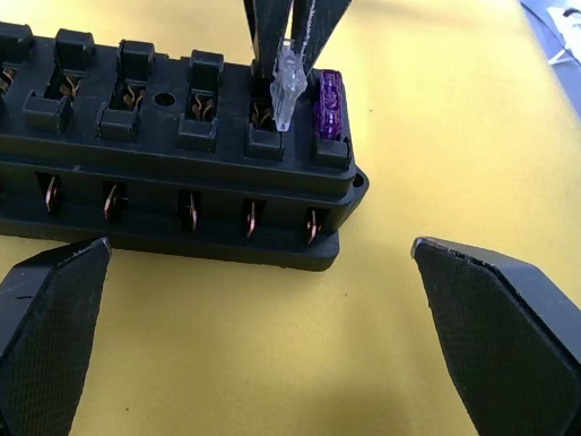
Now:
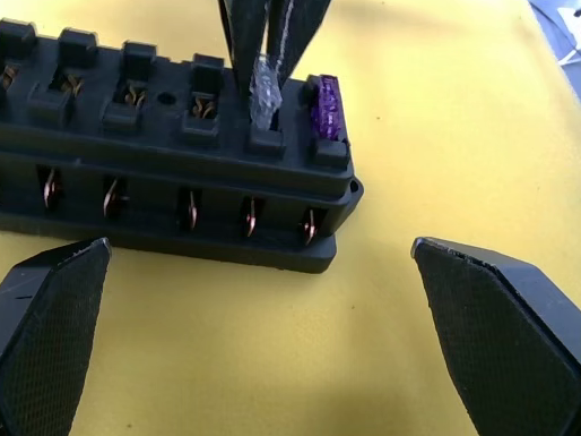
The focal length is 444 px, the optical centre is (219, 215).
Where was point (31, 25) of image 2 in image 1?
[26, 27]
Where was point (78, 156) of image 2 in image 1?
[77, 163]
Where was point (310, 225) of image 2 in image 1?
[312, 225]
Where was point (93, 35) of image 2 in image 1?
[89, 35]
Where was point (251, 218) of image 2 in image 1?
[251, 219]
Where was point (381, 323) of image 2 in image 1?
[381, 320]
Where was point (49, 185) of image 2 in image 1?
[50, 191]
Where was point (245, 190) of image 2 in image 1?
[245, 192]
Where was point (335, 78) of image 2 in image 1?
[337, 73]
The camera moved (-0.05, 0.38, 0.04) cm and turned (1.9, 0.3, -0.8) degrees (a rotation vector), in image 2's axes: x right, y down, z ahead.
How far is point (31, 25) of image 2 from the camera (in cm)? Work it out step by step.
Same point in image 1: (26, 27)
Lens distortion: small
With the camera's turn undone = (26, 27) rotated by (-1.9, -0.3, 0.8) degrees = (28, 41)
Parallax in y = 41 - 25 = 16 px
Pixels from centre = 41 - 215 = -174 px
Depth = (focal length × move down - pixels from centre × move ahead) / parallax = (444 × 0.38 - (-174) × 0.04) / 16 = (168.72 - (-6.96)) / 16 = 175.68 / 16 = 11.0 cm
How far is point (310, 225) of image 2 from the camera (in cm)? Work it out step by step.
Same point in image 1: (312, 225)
Lens distortion: small
With the camera's turn undone = (312, 225) rotated by (-1.9, -0.3, 0.8) degrees = (309, 241)
Parallax in y = 241 - 225 = 16 px
Pixels from centre = 241 - 215 = 26 px
Depth = (focal length × move down - pixels from centre × move ahead) / parallax = (444 × 0.38 - 26 × 0.04) / 16 = (168.72 - 1.04) / 16 = 167.68 / 16 = 10.5 cm
